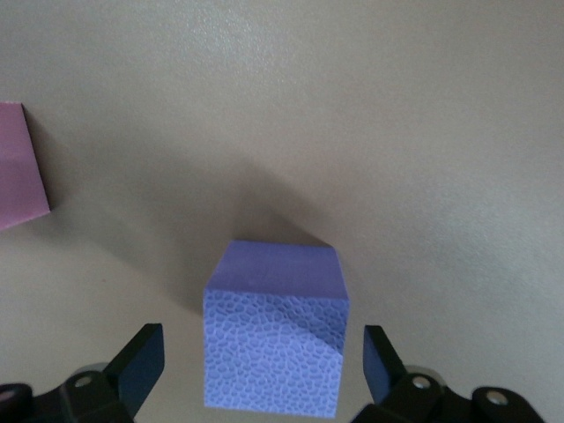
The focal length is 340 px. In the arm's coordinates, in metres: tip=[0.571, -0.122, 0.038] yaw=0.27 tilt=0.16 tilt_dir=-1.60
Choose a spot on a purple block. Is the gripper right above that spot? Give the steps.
Purple block: at (22, 191)
Spot straight below the gripper: (263, 344)
Gap right in the picture ≈ -0.131 m
Gap up in the picture ≈ 0.071 m
Picture right, in the arm's axes = (cos(yaw), sin(yaw)) = (cos(0.27), sin(0.27)) = (0.964, 0.267)
Picture up, in the arm's axes = (-sin(yaw), cos(yaw)) = (-0.267, 0.964)
Move = gap right × picture right + gap up × picture up = -0.131 × (0.964, 0.267) + 0.071 × (-0.267, 0.964) = (-0.145, 0.033) m
Goal = tip + move = (0.571, -0.122) + (-0.145, 0.033) = (0.426, -0.089) m
Distance to move = √((-0.145)² + 0.033²) = 0.149 m
Lined up (within 0.02 m)? 0.149 ≥ 0.02, so no
